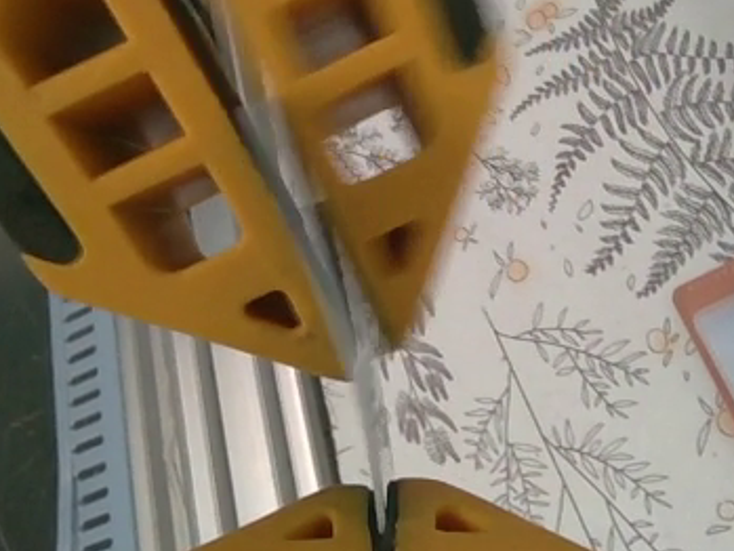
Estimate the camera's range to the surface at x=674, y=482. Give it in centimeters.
Around 26.4cm.

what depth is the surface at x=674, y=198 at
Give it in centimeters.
Around 28.8cm.

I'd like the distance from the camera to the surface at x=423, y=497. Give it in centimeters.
Around 8.8cm.

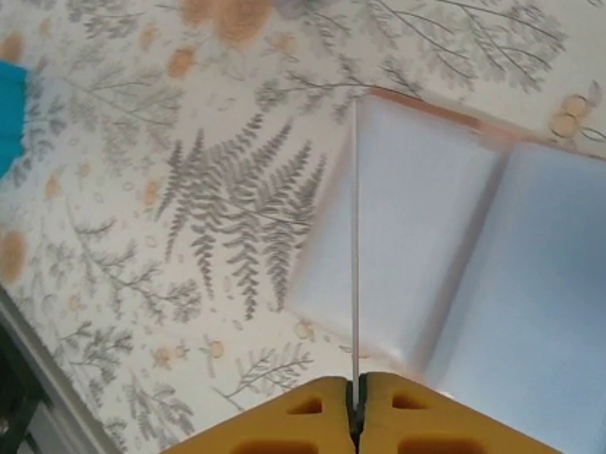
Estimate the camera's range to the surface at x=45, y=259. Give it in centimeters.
Around 41.6cm.

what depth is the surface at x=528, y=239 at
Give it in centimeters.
Around 19.4cm.

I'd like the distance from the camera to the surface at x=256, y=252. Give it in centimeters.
Around 29.0cm.

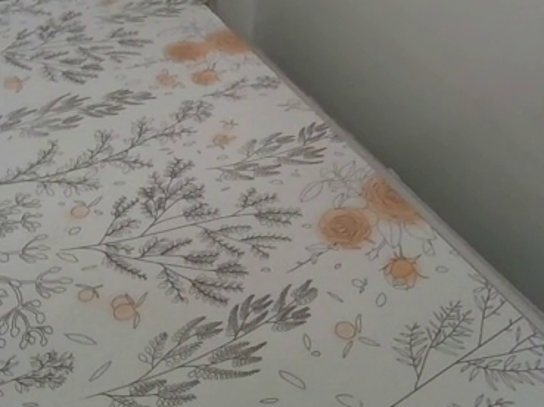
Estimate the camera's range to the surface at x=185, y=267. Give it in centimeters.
Around 28.4cm.

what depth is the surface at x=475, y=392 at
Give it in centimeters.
Around 24.8cm.

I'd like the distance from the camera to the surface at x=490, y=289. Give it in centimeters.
Around 28.9cm.

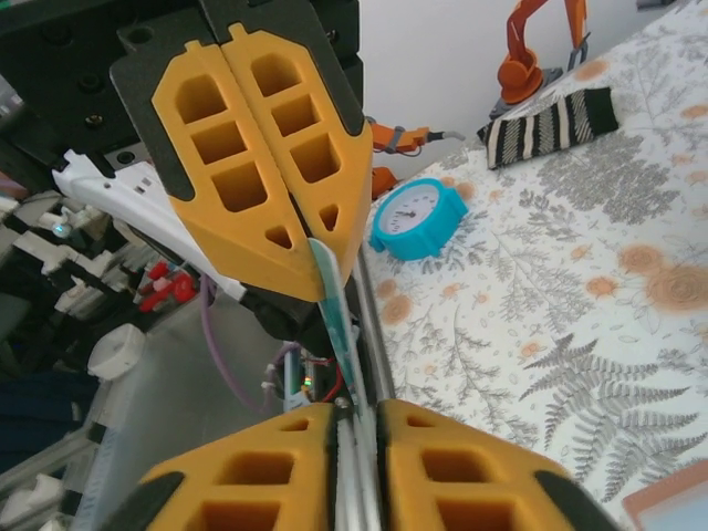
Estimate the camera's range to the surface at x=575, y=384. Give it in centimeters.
Around 33.6cm.

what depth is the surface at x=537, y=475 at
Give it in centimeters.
Around 6.2cm.

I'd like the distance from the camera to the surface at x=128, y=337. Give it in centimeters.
Around 80.1cm.

